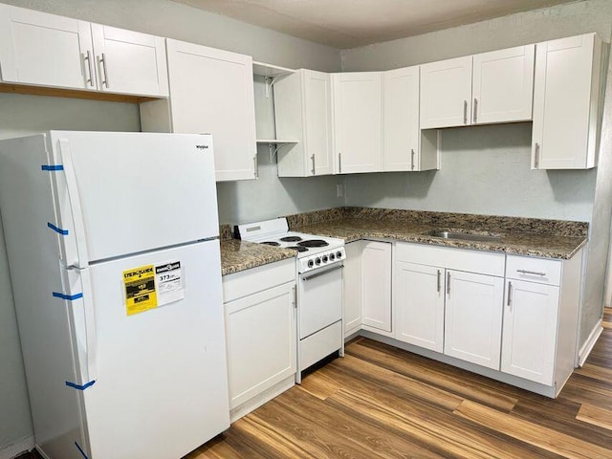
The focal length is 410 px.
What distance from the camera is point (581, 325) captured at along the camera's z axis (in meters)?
3.00

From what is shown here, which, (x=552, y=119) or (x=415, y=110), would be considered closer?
(x=552, y=119)

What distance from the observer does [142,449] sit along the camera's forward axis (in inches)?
75.9

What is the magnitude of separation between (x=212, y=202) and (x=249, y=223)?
1.12 m

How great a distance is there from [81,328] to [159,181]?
2.29ft

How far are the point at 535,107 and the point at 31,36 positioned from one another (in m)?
2.83

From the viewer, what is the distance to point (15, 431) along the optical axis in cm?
222

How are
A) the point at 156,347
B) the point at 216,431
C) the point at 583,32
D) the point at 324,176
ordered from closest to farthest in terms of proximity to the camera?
the point at 156,347 → the point at 216,431 → the point at 583,32 → the point at 324,176

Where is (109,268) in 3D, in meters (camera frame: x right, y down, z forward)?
(-0.82, 0.16, 1.72)

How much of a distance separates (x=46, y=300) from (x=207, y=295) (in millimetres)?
715

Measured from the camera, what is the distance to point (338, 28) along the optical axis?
3293 mm

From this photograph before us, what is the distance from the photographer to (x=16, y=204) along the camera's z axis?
74.9 inches

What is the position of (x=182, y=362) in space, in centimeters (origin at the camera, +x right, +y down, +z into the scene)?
(-61, 66, 204)

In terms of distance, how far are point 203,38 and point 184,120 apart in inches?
32.2

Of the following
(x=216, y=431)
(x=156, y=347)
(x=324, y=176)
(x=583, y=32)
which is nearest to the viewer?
(x=156, y=347)

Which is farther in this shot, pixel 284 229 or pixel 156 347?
pixel 284 229

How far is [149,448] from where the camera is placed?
6.42 feet

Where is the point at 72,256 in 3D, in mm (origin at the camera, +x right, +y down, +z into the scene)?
(-911, 106, 1606)

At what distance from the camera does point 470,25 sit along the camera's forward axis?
3.22m

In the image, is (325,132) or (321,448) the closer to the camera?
(321,448)

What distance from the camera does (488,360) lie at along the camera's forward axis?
2.82 metres

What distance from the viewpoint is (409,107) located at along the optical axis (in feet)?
10.8

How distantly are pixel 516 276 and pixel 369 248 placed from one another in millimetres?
1104
